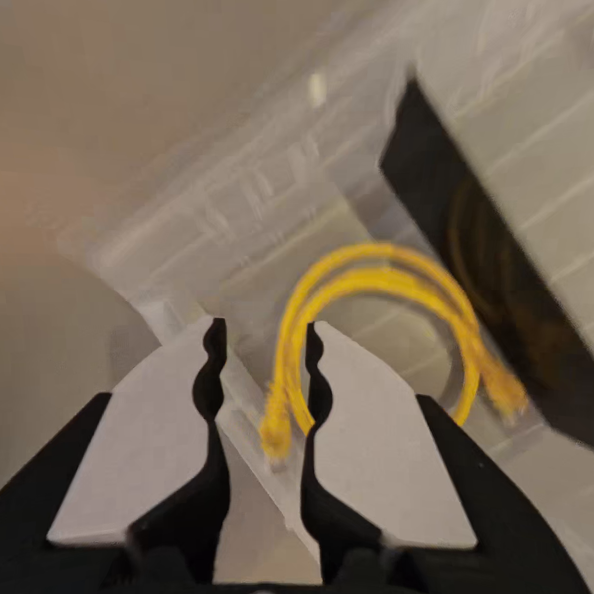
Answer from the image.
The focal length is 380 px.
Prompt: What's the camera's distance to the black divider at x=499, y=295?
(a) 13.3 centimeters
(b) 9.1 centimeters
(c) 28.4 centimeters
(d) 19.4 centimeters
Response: d

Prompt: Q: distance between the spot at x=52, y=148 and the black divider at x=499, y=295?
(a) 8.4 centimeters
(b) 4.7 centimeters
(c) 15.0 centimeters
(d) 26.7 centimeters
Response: d

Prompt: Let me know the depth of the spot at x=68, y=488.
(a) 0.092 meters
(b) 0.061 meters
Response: b

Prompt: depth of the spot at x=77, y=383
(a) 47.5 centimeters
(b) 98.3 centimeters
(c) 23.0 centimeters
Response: c

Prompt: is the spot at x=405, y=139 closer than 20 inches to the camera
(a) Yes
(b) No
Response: a

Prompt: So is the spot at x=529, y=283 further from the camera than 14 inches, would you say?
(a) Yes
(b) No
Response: b

